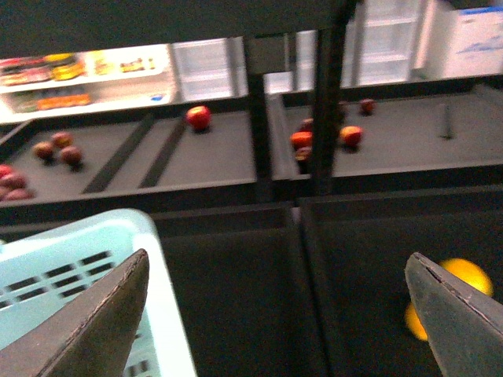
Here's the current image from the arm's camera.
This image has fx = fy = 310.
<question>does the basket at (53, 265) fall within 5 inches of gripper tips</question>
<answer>nope</answer>
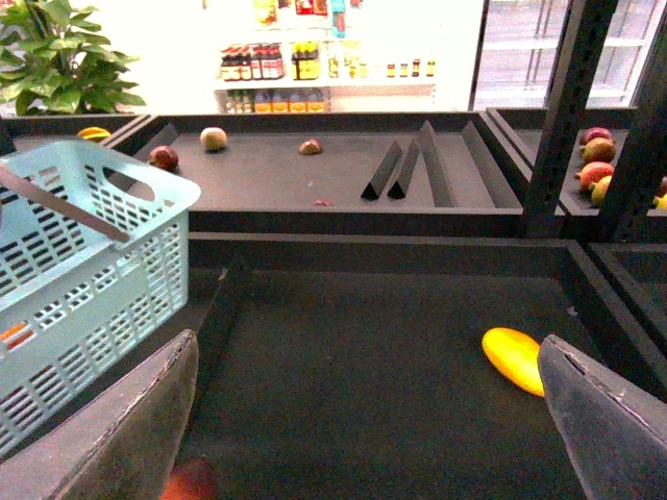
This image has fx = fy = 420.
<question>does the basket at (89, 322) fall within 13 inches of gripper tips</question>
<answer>nope</answer>
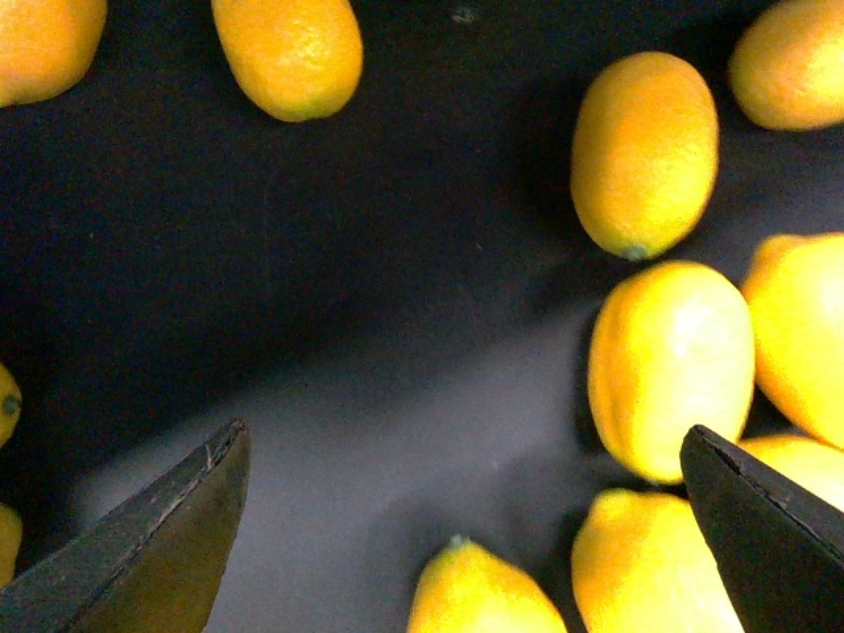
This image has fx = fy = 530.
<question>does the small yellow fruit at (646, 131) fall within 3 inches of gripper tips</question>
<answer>nope</answer>
